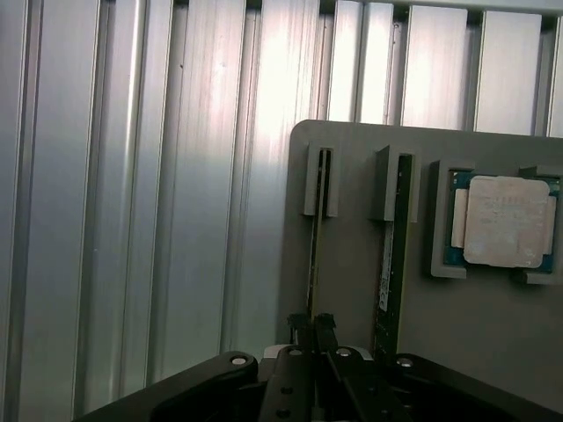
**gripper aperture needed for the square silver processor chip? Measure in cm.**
around 4.1 cm

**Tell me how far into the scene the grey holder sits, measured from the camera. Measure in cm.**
around 16.6 cm

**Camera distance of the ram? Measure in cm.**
around 17.2 cm

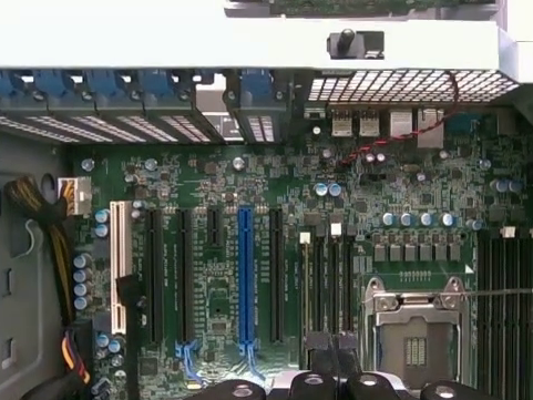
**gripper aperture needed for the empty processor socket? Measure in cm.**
around 5.2 cm

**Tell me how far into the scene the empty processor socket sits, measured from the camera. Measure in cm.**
around 29.8 cm

